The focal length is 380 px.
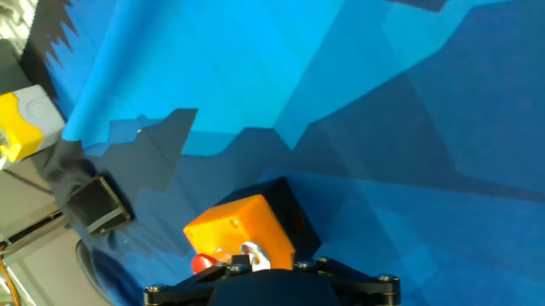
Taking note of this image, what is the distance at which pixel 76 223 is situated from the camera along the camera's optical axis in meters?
0.661

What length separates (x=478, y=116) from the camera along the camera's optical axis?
0.215m

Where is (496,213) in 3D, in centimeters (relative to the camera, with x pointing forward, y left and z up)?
(23.4, -13.4, -3.4)

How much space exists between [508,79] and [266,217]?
0.186 metres

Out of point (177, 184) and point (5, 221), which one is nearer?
point (177, 184)

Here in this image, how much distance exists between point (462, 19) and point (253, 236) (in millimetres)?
195

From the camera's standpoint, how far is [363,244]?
0.310m

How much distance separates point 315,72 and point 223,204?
152 mm

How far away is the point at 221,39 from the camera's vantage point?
0.298 meters

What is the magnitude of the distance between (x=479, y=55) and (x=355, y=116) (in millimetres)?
83

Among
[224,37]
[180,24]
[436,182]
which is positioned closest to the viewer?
[436,182]

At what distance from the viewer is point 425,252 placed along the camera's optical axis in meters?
0.277

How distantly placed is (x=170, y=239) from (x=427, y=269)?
336mm

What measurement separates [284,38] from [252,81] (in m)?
0.048

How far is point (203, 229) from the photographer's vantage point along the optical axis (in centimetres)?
31.6

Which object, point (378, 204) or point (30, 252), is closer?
point (378, 204)

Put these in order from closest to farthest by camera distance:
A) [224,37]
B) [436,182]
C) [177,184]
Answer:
[436,182], [224,37], [177,184]

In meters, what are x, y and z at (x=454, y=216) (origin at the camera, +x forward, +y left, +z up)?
(0.251, -0.116, -0.038)

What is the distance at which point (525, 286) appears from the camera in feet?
0.799

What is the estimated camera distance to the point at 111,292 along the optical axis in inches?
25.56

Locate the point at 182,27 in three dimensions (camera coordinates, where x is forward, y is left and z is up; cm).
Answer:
(31.7, 7.7, 10.8)

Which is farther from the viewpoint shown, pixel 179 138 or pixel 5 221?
pixel 5 221

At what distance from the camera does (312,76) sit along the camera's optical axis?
0.873 ft
